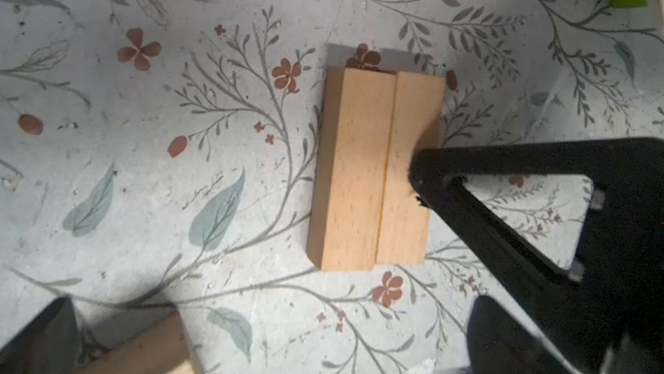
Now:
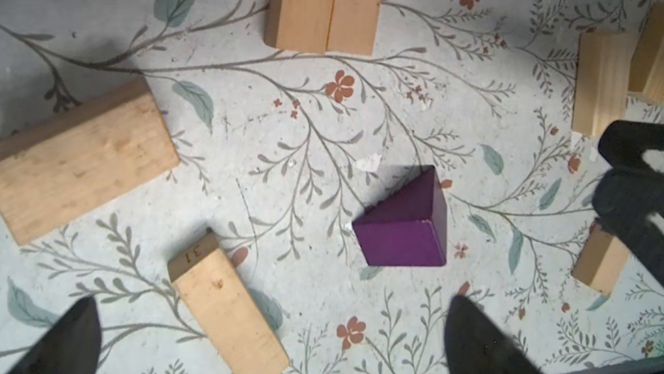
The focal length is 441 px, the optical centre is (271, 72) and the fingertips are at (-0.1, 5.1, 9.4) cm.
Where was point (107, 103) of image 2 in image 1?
[140, 373]
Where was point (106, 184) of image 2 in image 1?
out of view
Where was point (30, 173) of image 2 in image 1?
out of view
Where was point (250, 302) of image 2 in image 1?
out of view
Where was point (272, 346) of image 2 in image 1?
out of view
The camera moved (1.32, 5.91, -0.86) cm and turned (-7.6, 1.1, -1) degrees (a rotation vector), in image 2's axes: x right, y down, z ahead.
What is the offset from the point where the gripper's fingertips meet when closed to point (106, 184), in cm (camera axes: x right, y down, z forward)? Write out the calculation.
Match in image 1: out of view, so can't triangulate
Estimated depth ~ 15.8 cm
Right of the camera ~ -5.9 cm
Down from the camera ~ 3.8 cm
From the fingertips = (right, down, depth) - fingertips = (-5.9, 3.8, 15.8) - (-0.1, 5.1, 9.4) = (-5.8, -1.3, 6.4) cm
If I closed now, would that point be between the fingertips? no
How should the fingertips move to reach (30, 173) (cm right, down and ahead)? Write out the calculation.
Match in image 1: out of view, so can't triangulate
Estimated depth ~ 14.8 cm
Right of the camera ~ -8.1 cm
Down from the camera ~ 3.2 cm
From the fingertips = (right, down, depth) - fingertips = (-8.1, 3.2, 14.8) - (-0.1, 5.1, 9.4) = (-8.0, -1.9, 5.4) cm
If I closed now, would that point be between the fingertips? no
